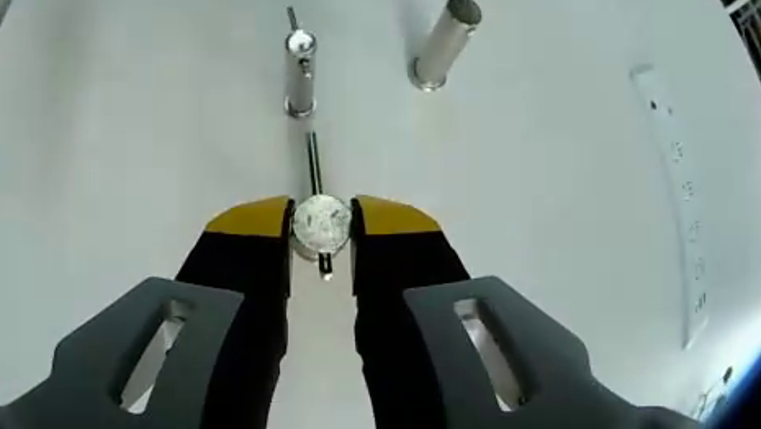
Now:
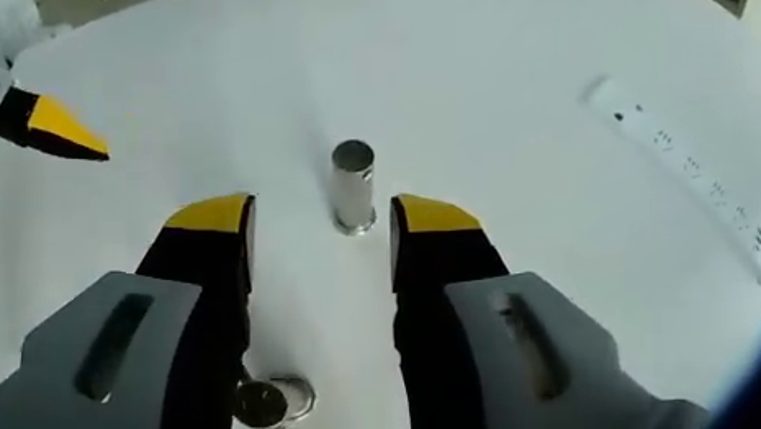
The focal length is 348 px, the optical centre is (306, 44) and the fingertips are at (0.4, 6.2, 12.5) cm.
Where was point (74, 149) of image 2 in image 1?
out of view
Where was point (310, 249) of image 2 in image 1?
[380, 93]
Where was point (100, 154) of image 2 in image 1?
out of view
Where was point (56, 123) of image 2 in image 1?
out of view
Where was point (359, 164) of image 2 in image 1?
[469, 18]
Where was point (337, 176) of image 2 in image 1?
[440, 26]
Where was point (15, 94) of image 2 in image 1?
out of view
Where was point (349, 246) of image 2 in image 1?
[418, 101]
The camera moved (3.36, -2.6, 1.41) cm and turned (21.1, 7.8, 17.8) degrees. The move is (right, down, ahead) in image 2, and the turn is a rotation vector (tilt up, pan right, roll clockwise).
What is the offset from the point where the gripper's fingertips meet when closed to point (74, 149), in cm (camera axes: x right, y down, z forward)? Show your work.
Same point in image 1: out of view, so can't triangulate
Estimated depth ≈ 14.0 cm
Right of the camera ≈ -11.6 cm
Down from the camera ≈ 5.3 cm
Offset = (right, down, depth) - fingertips = (-11.6, 5.3, 14.0) - (0.4, 6.2, 12.5) = (-12.0, -0.9, 1.5) cm
Is that point where the fingertips would close? no
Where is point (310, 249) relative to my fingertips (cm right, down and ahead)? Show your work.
Same point in image 1: (380, 93)
Lens distortion: noticeable, but triangulation still works here
Without the rotation = (380, 93) rotated by (-21.1, -7.8, -17.8) degrees = (371, 211)
Parallax in x = 371 - 310 = 61 px
Pixels from centre = 371 - 306 = 65 px
Depth = (focal length × move right - pixels from centre × move ahead) / parallax = (348 × 3.36 - 65 × 1.41) / 61 = (1169.28 - 91.65) / 61 = 1077.63 / 61 = 17.7 cm
Right of the camera ≈ 0.2 cm
Down from the camera ≈ 11.9 cm
Offset = (right, down, depth) - fingertips = (0.2, 11.9, 17.7) - (0.4, 6.2, 12.5) = (-0.2, 5.7, 5.2) cm
Is that point where the fingertips would close? no
